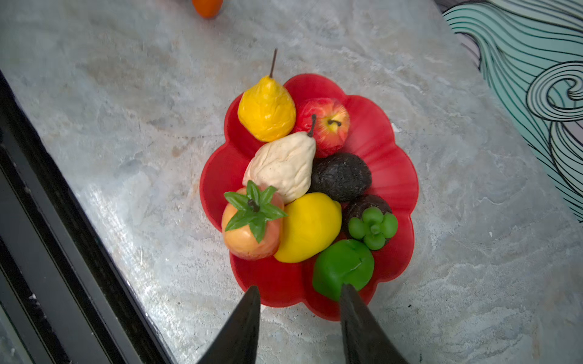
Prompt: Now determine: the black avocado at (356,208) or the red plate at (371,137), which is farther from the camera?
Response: The red plate

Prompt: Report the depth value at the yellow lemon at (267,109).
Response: Approximately 18.9 centimetres

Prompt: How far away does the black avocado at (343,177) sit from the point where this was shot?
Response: Approximately 23.0 centimetres

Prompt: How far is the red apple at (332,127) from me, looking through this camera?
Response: Approximately 22.1 centimetres

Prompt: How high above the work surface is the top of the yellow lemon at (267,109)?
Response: Approximately 9.7 centimetres

